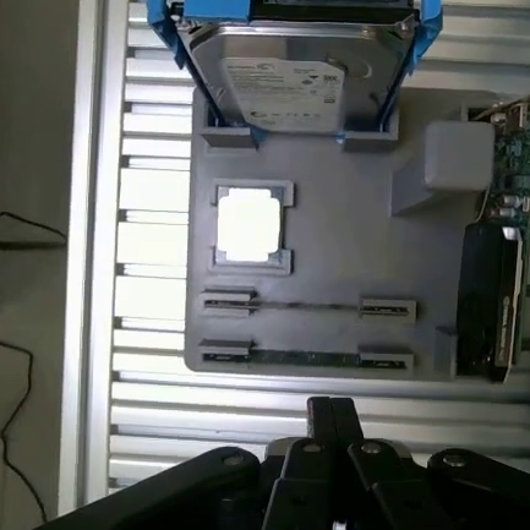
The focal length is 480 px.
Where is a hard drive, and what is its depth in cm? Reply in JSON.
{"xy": [290, 77], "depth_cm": 24.0}
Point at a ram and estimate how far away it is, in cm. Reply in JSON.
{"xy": [296, 359], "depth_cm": 33.4}
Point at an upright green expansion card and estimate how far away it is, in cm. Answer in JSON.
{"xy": [503, 274], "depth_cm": 26.7}
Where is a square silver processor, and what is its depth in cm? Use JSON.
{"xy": [249, 225], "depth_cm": 33.0}
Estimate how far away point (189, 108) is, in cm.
35.3
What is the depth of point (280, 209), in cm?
33.1
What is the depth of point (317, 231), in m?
0.342
